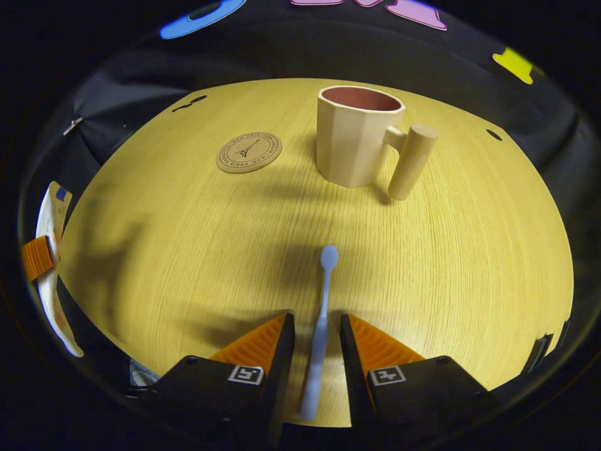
Input: If you measured from the camera, would the point at [267, 166] or the toothbrush located at [319, 326] be closer? Answer in JSON.
Output: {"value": "toothbrush located at [319, 326]"}
Input: So how far is the point at [213, 308] from the toothbrush located at [319, 326], in centimeters? Answer in JSON.
Output: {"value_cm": 8.8}
Input: How far is the point at [213, 308] from where the picture was taken, in centimeters? Answer in JSON.
Output: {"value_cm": 14.7}
Input: What depth would a depth sensor at the camera report for the point at [277, 118], in centimeters? Answer in JSON.
Output: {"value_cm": 29.1}
Input: Is it the point at [233, 127] or the point at [382, 182] that's farther from the camera? Answer in JSON.
Output: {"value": "point at [233, 127]"}
Input: For the point at [399, 331] and the point at [303, 112], whose distance to the camera is larger? Answer in JSON.
Output: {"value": "point at [303, 112]"}
